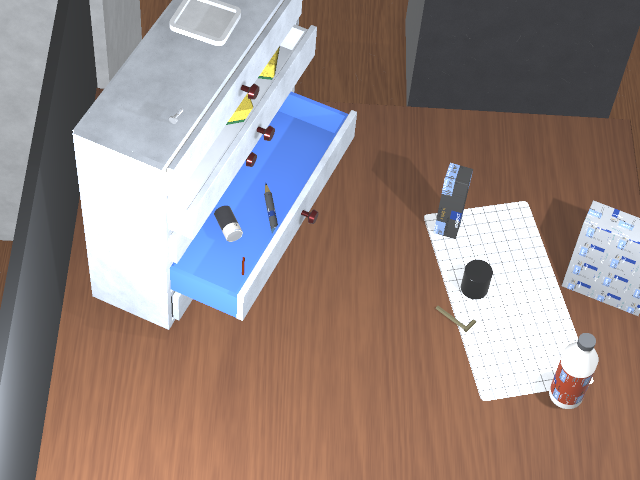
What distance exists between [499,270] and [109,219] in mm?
778

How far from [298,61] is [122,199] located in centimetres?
43.8

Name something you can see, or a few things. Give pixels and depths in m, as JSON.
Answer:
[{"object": "battery", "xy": [228, 223], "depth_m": 2.635}, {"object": "tray", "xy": [206, 20], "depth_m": 2.471}]

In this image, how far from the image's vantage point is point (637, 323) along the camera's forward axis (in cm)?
272.7

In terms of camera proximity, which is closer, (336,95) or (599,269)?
(599,269)

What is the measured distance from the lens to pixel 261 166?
9.052 feet

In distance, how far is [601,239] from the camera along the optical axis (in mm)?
2616

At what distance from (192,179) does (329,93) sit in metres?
1.799

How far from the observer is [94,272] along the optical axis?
2620mm

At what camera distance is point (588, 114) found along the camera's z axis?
4212mm

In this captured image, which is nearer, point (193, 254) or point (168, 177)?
point (168, 177)

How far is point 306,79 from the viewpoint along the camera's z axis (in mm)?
4278

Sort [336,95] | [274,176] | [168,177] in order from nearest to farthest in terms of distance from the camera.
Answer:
[168,177] < [274,176] < [336,95]

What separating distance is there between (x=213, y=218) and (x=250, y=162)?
0.497 ft

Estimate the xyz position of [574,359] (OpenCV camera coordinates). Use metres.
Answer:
(0.439, 0.206, 2.500)

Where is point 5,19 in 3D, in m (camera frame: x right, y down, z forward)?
(-0.694, -0.486, 3.192)

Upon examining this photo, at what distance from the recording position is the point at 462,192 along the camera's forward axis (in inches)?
106.28

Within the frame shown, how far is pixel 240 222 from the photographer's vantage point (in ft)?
8.787
